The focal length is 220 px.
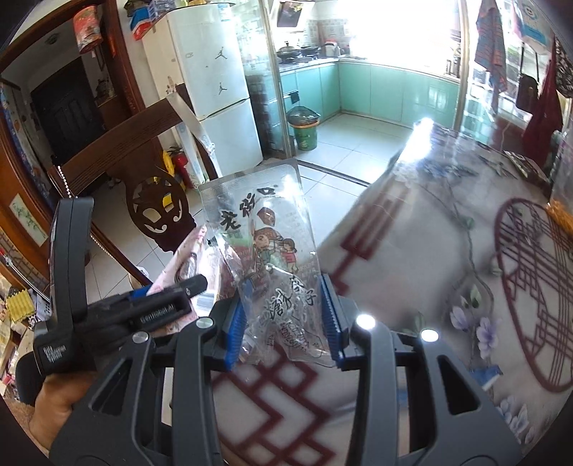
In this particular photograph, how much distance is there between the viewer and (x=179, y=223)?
570 mm

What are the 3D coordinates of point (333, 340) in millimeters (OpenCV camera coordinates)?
(19, 44, 75)

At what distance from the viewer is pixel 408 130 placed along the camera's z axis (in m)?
2.104

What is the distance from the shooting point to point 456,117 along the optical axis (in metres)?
0.761

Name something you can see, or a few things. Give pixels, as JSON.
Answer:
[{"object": "clear crinkly wrapper", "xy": [275, 272]}]

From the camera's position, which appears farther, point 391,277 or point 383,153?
point 383,153

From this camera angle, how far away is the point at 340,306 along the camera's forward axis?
87 millimetres

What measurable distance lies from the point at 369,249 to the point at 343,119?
8.491 feet

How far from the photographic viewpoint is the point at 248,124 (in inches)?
62.75

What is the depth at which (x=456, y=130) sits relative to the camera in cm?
80.3

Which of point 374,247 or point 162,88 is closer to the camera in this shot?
point 374,247

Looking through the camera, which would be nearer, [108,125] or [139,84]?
[139,84]

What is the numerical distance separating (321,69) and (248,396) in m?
2.628

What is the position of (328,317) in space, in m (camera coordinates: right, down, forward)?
(0.019, 0.040, 0.088)

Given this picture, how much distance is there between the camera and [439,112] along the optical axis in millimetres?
1742

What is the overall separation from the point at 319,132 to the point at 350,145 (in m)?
0.435

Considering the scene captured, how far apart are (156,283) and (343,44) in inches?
131.08

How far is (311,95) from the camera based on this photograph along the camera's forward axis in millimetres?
2044
